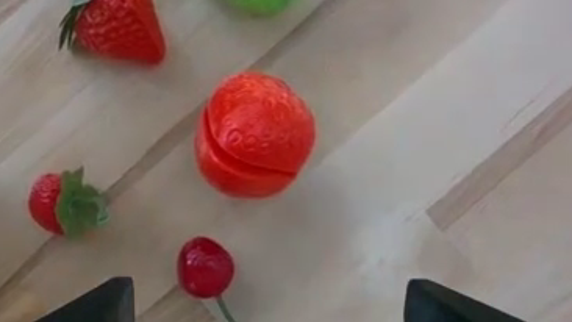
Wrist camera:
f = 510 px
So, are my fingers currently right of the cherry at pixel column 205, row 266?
yep
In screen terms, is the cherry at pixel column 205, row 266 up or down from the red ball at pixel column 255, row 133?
down
